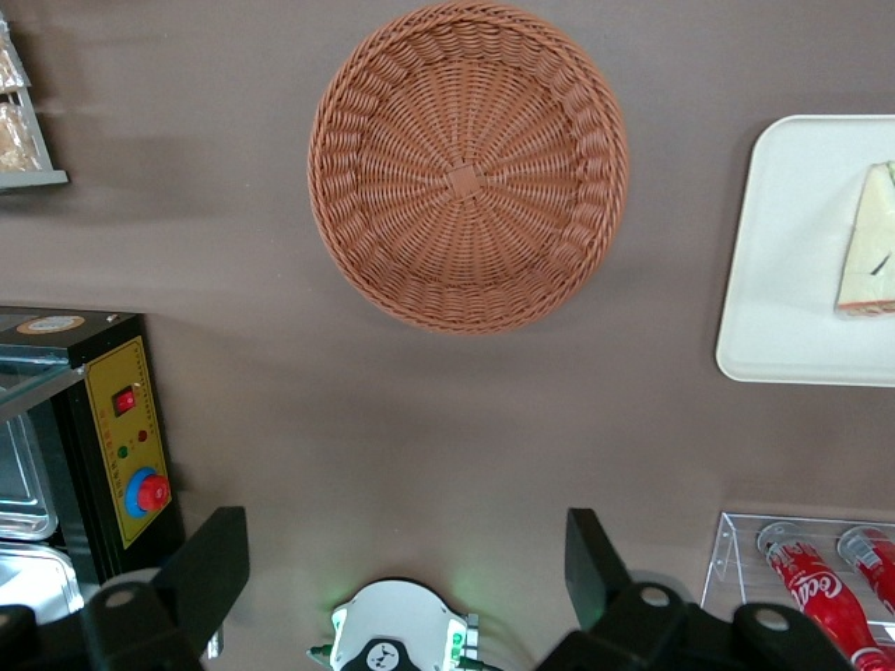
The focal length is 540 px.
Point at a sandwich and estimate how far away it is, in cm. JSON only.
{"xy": [870, 245], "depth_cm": 52.6}
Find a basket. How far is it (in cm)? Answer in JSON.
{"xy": [469, 165], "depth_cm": 53.4}
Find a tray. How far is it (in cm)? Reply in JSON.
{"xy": [790, 252], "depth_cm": 53.6}
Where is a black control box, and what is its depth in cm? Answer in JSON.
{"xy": [84, 420], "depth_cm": 54.2}
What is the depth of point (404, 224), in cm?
55.8
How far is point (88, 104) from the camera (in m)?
0.552
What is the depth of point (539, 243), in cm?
55.3
